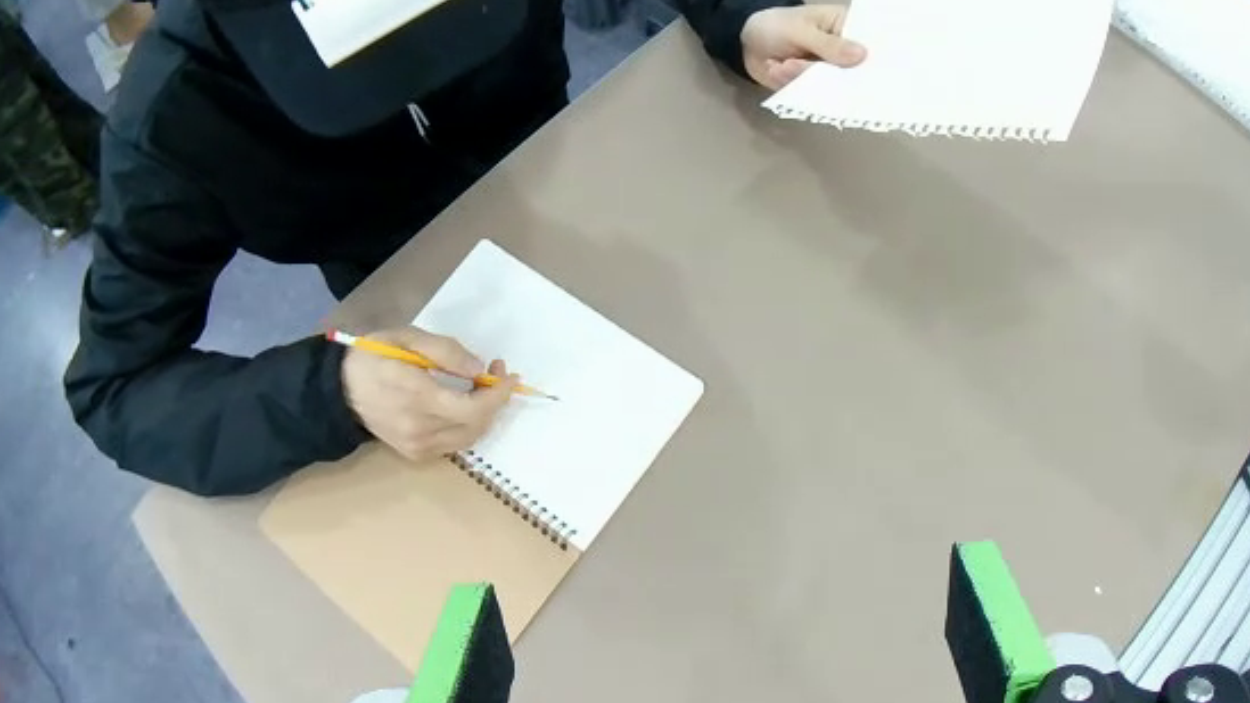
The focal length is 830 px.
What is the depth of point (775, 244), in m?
0.602
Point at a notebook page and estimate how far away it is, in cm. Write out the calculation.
Location: (577, 453)
Edges: (482, 459), (593, 311)
Apparent size = sqrt((593 - 482)^2 + (459 - 311)^2) = 185 px
Actual size: about 13.2 cm
Distance from the camera = focal length * actual size / apparent size = 830 * 13.2 / 185 = 59.2 cm
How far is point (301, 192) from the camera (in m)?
0.615
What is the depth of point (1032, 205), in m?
0.595
